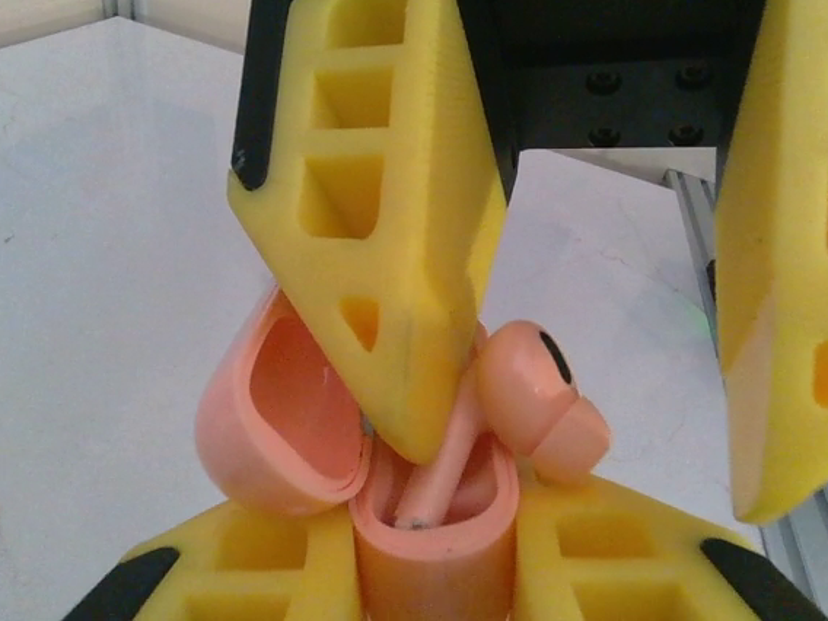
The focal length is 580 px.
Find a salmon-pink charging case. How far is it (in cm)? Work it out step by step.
Position in the image: (282, 445)
Opposite edges: (227, 355), (328, 508)
Apparent span = √((328 - 227)² + (508 - 355)²) = 183 px
Physical span ≈ 2.2 cm
Depth = focal length · physical span / apparent span = 580 · 2.2 / 183 = 7.0 cm
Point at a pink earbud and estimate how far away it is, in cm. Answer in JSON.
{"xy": [519, 394], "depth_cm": 6.7}
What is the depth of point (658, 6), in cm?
9.2
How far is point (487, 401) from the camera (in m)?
0.07
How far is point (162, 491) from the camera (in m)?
0.26
